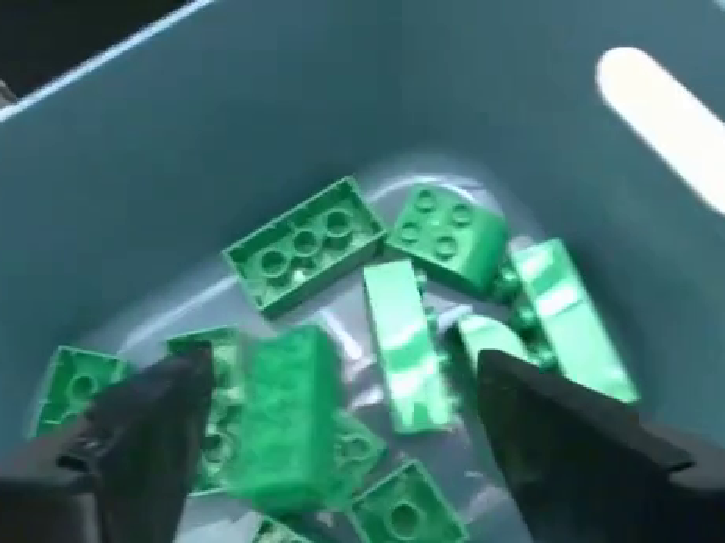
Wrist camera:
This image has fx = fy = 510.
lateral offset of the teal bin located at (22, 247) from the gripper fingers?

left by 11.1 cm

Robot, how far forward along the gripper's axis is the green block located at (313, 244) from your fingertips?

11.8 cm

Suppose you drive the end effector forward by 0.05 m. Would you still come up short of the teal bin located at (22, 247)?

yes

